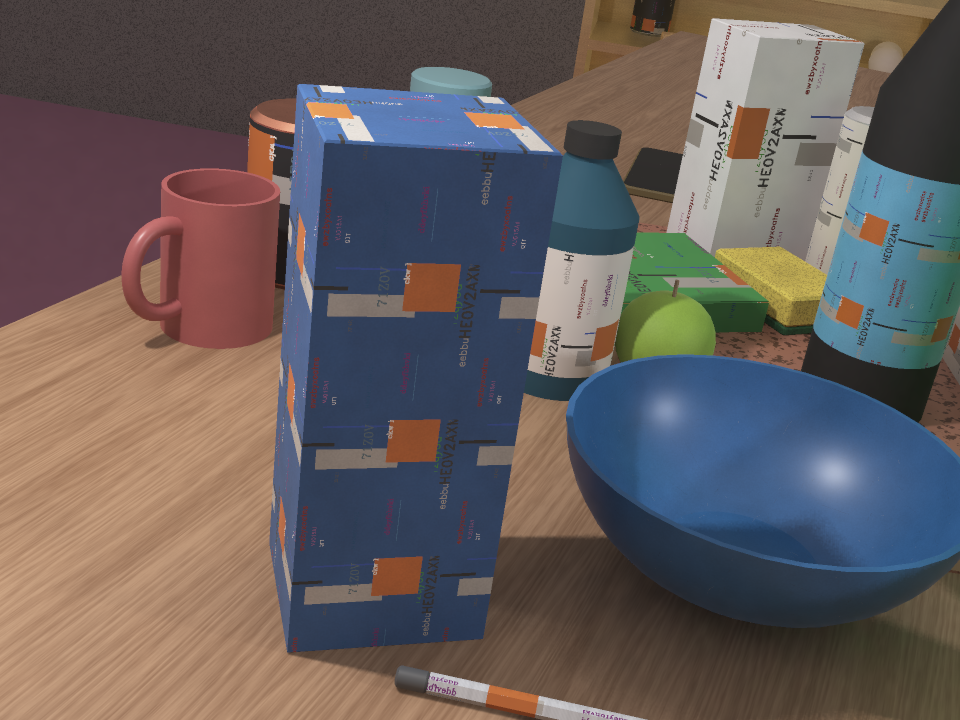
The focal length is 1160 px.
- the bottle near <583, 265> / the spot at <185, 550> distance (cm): 26.2
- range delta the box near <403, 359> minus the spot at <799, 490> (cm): -17.7
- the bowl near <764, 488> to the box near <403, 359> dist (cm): 25.6
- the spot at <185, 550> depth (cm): 49.3
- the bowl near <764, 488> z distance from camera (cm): 57.9
